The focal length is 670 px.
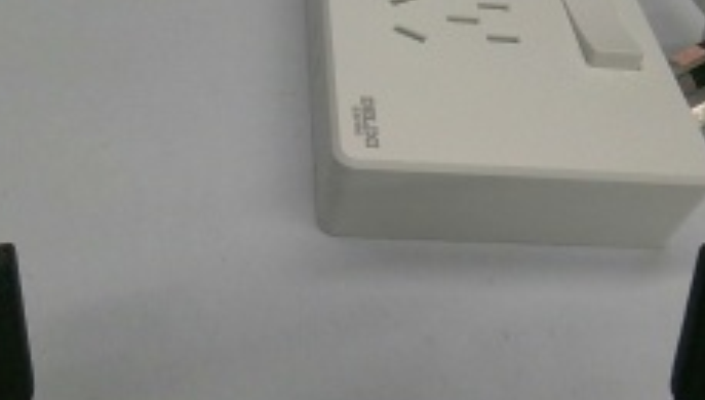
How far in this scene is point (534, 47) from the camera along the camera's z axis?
0.17 m

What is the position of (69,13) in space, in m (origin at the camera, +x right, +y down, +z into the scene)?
(-0.080, -0.052, 0.189)

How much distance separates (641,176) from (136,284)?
111 millimetres

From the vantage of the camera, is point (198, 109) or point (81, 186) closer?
point (81, 186)

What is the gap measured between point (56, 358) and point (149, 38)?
3.84 inches

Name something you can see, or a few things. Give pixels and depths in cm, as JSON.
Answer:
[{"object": "white power strip", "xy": [494, 63], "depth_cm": 16.4}]

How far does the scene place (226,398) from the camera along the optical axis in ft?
0.41

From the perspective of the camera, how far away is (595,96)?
0.16m

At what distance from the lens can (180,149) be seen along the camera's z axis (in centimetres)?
16.4

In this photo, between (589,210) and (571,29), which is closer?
(589,210)

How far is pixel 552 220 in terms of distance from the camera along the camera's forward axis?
0.510 ft

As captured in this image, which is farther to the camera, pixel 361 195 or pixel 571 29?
pixel 571 29

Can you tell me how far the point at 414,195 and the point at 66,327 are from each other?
7.8 centimetres

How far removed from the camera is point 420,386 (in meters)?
0.14

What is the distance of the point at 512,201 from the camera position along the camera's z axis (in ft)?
0.49

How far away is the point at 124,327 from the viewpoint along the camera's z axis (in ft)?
0.43

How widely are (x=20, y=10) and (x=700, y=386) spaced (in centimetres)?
18.6

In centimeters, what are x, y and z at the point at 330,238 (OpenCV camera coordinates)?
(-0.5, 0.9, 15.5)
